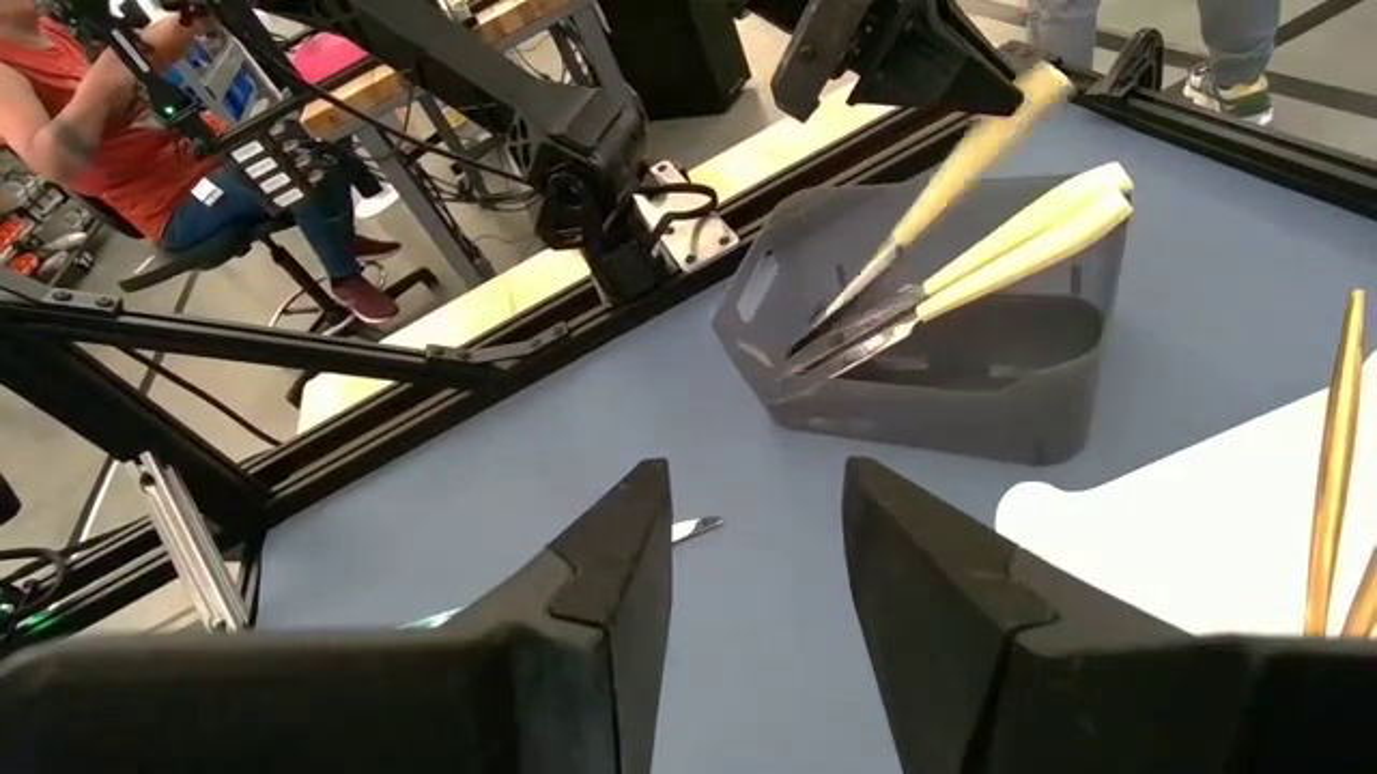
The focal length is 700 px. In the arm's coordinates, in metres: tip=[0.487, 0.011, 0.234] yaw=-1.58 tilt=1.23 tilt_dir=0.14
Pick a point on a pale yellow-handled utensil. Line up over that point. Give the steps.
Pale yellow-handled utensil: at (971, 158)
Where the gripper would land: below the image
Error right in the image ~ 0.094 m
Error up in the image ~ 0.255 m
Image right, in the arm's axes = (cos(yaw), sin(yaw)) = (cos(-1.58), sin(-1.58)) = (-0.009, -1.000)
Image up, in the arm's axes = (-sin(yaw), cos(yaw)) = (1.000, -0.009)
Move = error right * image right + error up * image up = 0.094 * (-0.009, -1.000) + 0.255 * (1.000, -0.009) = (0.254, -0.096) m
Goal = tip + move = (0.487, 0.011) + (0.254, -0.096) = (0.741, -0.085) m
Length of the move = sqrt(0.254**2 + (-0.096)**2) = 0.272 m
Lined up before the move (within 0.02 m)? 0.272 >= 0.02, so no
